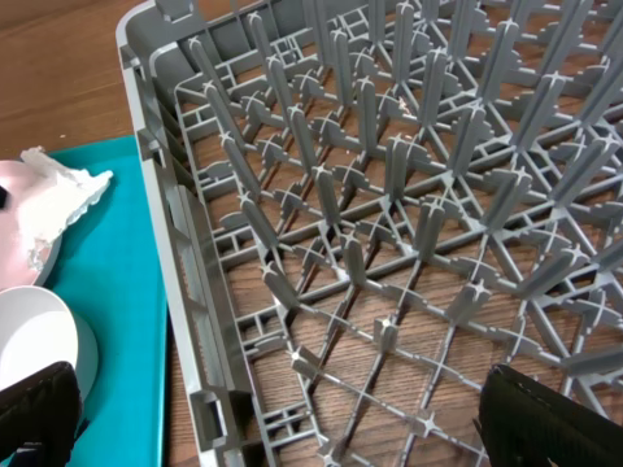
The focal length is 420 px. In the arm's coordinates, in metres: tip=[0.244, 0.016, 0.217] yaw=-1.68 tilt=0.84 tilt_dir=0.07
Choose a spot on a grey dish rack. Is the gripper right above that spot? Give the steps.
Grey dish rack: pixel (435, 138)
Going straight down, the gripper lands at: (340, 399)
Gap right in the image ≈ 0.088 m
Gap up in the image ≈ 0.201 m
Image right, in the arm's axes = (cos(yaw), sin(yaw)) = (cos(-1.68), sin(-1.68)) = (-0.109, -0.994)
Image up, in the arm's axes = (-sin(yaw), cos(yaw)) = (0.994, -0.109)
Move = gap right × image right + gap up × image up = 0.088 × (-0.109, -0.994) + 0.201 × (0.994, -0.109) = (0.190, -0.109) m
Target = tip + move = (0.244, 0.016) + (0.190, -0.109) = (0.434, -0.093) m
Length of the move = √(0.190² + (-0.109)²) = 0.219 m
Lined up (within 0.02 m)? 0.219 ≥ 0.02, so no
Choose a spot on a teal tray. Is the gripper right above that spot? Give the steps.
Teal tray: pixel (107, 280)
Going straight down, the gripper lands at: (340, 399)
Gap right in the image ≈ -0.204 m
Gap up in the image ≈ 0.098 m
Image right, in the arm's axes = (cos(yaw), sin(yaw)) = (cos(-1.68), sin(-1.68)) = (-0.109, -0.994)
Image up, in the arm's axes = (-sin(yaw), cos(yaw)) = (0.994, -0.109)
Move = gap right × image right + gap up × image up = -0.204 × (-0.109, -0.994) + 0.098 × (0.994, -0.109) = (0.120, 0.192) m
Target = tip + move = (0.244, 0.016) + (0.120, 0.192) = (0.364, 0.208) m
Length of the move = √(0.120² + 0.192²) = 0.226 m
Lined up (within 0.02 m)? 0.226 ≥ 0.02, so no
